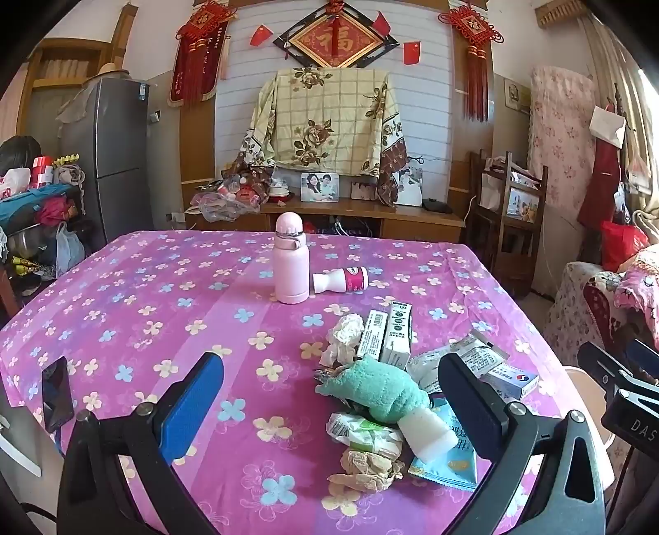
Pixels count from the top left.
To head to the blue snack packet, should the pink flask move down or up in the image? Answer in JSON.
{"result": "down"}
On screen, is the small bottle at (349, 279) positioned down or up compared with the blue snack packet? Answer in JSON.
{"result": "up"}
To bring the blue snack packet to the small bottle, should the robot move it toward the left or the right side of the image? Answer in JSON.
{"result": "left"}
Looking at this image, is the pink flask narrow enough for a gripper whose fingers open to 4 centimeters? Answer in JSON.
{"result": false}
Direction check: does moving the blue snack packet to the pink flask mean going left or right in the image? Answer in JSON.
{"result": "left"}
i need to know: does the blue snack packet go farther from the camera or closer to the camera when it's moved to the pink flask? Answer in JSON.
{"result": "farther"}
